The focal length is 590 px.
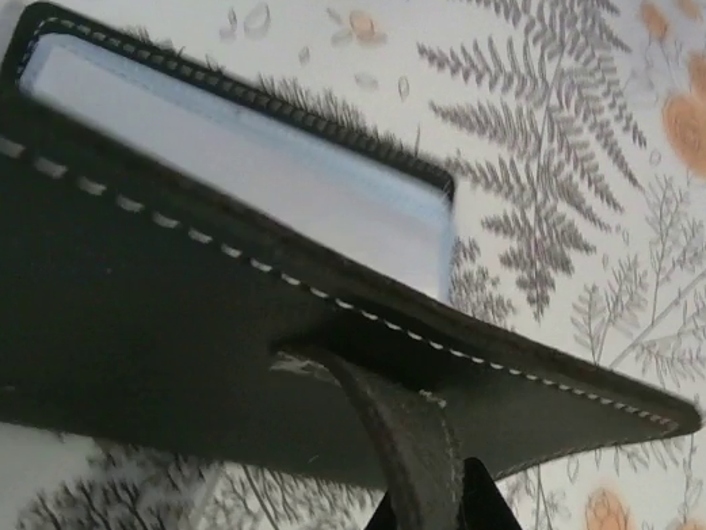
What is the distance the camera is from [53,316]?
76mm

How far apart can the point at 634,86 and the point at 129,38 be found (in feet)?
0.624

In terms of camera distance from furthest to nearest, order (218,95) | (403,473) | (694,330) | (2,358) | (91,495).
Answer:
(694,330) → (218,95) → (91,495) → (2,358) → (403,473)

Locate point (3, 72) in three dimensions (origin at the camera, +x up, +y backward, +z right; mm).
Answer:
(37, -125, -67)

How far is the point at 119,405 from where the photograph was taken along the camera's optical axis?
99mm

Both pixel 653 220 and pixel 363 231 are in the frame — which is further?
pixel 653 220

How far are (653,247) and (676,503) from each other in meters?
0.089

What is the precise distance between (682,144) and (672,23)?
69 mm

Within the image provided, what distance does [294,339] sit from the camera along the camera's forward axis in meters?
0.075

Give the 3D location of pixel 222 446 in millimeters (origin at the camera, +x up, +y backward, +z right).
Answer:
(-34, -113, -24)

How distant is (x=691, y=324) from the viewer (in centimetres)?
20.2

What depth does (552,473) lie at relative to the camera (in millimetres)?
155

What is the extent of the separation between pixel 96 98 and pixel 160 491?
0.265 ft

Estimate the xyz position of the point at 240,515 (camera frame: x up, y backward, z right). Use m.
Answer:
(-0.051, -0.121, -0.022)

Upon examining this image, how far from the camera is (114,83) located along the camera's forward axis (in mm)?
134

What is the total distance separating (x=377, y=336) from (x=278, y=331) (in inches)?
0.48

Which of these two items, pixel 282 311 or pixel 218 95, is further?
pixel 218 95

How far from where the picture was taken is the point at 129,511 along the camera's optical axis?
0.113 metres

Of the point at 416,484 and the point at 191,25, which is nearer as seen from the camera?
the point at 416,484

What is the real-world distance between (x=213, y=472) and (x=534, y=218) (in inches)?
4.68

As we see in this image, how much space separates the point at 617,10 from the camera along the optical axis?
0.790ft

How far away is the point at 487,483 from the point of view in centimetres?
7.8

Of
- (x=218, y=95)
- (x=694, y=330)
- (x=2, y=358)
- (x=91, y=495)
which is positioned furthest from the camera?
(x=694, y=330)
